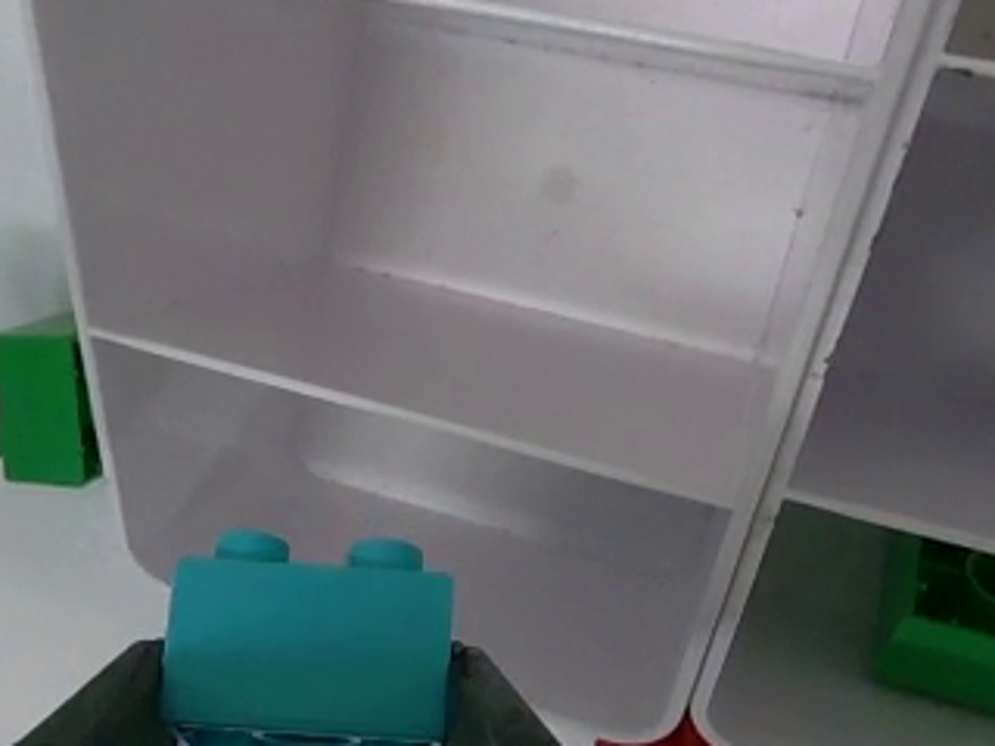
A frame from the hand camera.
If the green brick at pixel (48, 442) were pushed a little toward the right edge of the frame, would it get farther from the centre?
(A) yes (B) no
B
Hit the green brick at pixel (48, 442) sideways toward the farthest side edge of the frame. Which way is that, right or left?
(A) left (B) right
B
